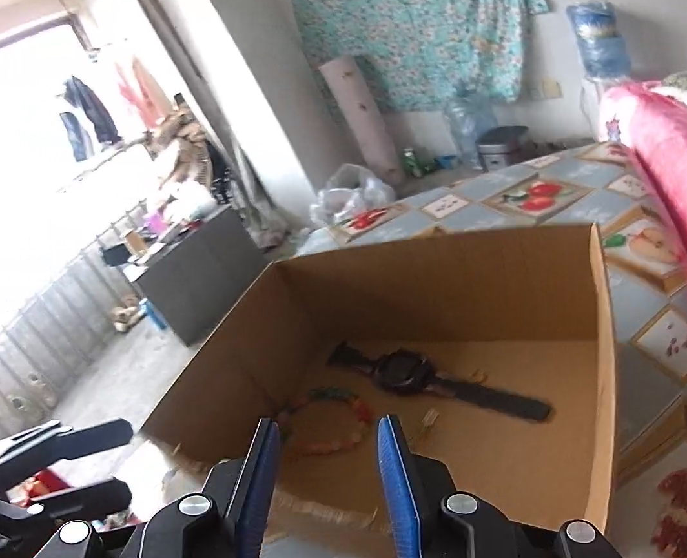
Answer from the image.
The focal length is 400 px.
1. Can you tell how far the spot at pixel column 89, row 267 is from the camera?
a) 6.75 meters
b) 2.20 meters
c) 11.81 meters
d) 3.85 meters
b)
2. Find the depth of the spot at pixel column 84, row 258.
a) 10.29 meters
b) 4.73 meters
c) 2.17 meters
c)
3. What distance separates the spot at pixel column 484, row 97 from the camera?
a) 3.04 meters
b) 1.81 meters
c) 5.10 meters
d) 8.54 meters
b)
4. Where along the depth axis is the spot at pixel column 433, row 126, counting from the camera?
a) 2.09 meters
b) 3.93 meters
a)
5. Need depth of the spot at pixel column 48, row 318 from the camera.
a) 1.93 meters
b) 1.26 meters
a)
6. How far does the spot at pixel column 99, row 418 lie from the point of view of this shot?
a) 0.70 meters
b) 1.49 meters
b)
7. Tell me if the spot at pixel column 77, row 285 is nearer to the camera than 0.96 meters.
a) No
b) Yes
a)
